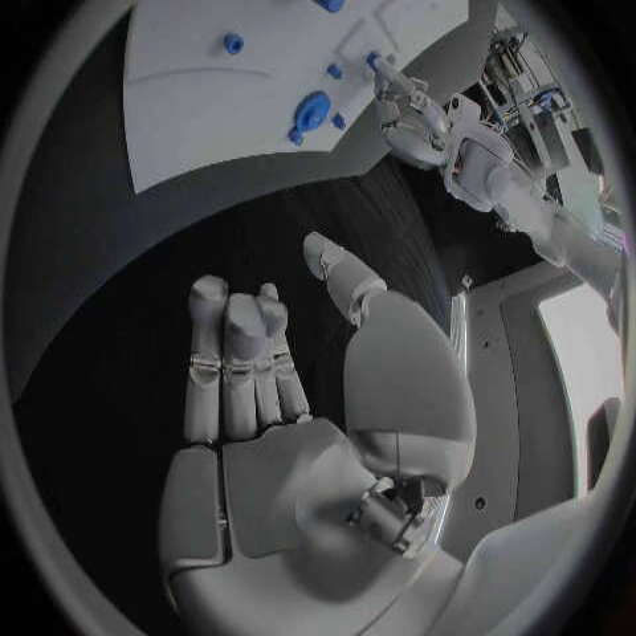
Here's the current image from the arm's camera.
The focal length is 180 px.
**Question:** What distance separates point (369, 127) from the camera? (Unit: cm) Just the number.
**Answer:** 34.8

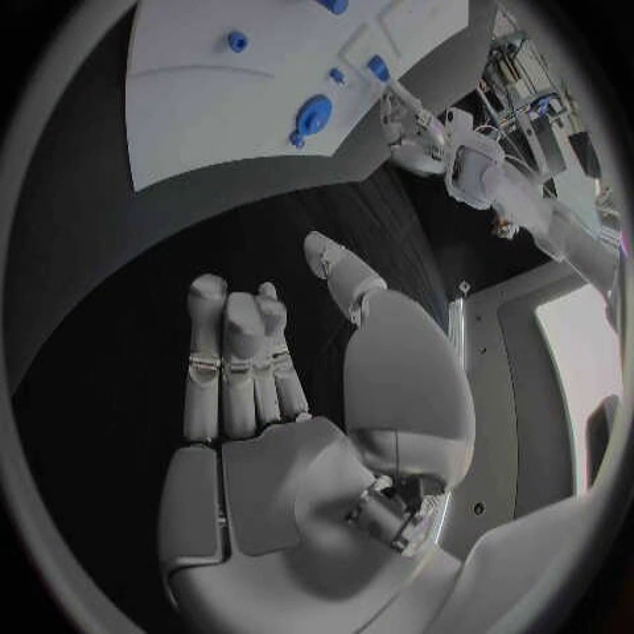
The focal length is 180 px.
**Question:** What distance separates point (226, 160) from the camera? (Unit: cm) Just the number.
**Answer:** 18.8

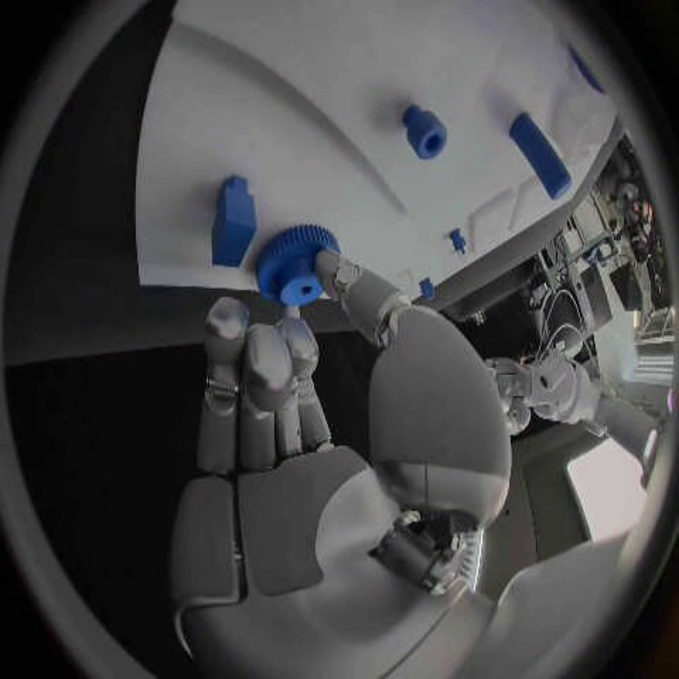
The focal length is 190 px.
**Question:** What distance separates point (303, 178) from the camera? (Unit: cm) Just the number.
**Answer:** 7.8

